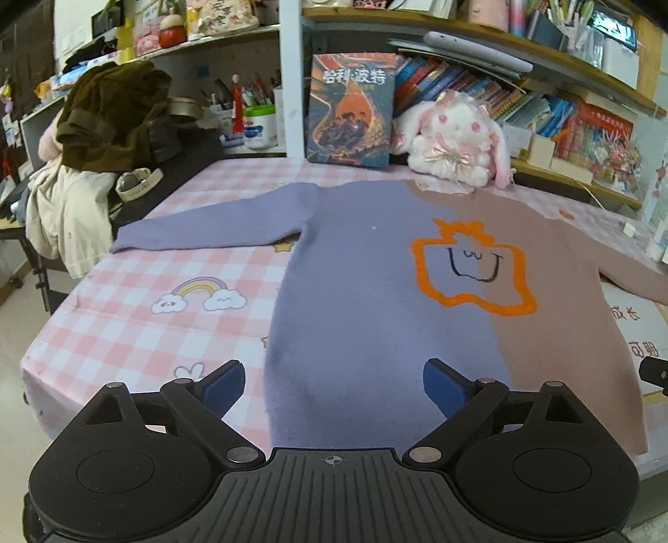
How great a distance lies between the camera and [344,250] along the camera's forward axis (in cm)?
33.9

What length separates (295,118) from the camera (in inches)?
22.21

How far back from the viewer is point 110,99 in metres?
0.38

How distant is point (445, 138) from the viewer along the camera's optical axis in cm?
49.5

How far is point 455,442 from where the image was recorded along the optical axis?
0.06m

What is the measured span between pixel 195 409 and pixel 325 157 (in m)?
0.58

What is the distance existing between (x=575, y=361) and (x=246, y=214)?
1.413 feet

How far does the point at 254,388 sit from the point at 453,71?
0.69m

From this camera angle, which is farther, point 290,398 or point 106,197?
point 106,197

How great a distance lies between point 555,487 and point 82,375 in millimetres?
335

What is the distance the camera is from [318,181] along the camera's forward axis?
519mm

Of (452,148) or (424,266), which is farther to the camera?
(452,148)

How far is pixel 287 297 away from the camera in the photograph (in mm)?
285

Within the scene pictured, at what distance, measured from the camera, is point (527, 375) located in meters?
0.22

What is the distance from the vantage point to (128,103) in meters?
0.43

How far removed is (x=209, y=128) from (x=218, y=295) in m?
0.54

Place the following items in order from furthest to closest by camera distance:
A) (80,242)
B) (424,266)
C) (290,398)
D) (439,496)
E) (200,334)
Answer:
(80,242) > (424,266) > (200,334) > (290,398) > (439,496)

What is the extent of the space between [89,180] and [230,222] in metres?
0.33

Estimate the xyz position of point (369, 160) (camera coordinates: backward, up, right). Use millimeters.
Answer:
(-549, 238, 64)

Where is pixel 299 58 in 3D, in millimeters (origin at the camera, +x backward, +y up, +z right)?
(-480, 441, -68)

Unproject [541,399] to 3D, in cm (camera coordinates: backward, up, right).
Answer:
(-7.5, -3.4, 6.3)

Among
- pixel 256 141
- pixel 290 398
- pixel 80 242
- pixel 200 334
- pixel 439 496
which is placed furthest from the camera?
pixel 256 141

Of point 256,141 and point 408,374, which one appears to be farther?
point 256,141
